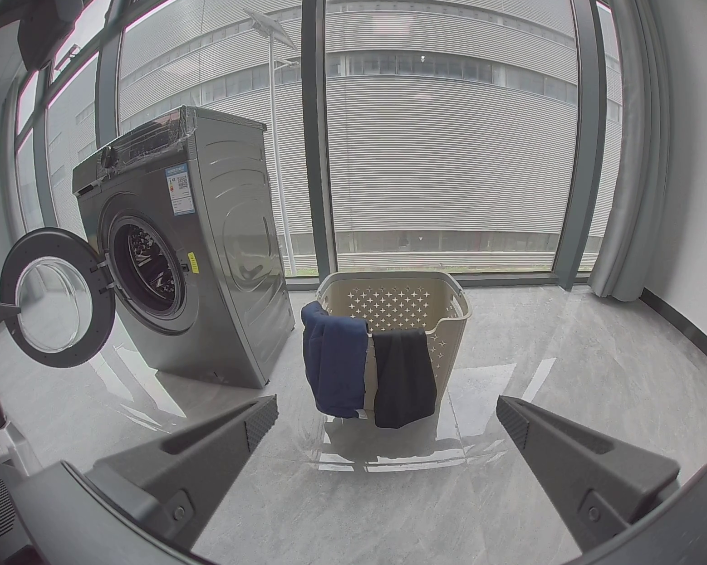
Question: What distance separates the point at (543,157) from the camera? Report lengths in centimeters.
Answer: 97 cm.

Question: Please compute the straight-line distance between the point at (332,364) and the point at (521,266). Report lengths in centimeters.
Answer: 141 cm.

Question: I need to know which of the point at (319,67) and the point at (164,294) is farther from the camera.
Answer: The point at (319,67).

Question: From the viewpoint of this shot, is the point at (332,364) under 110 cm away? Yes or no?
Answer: Yes.

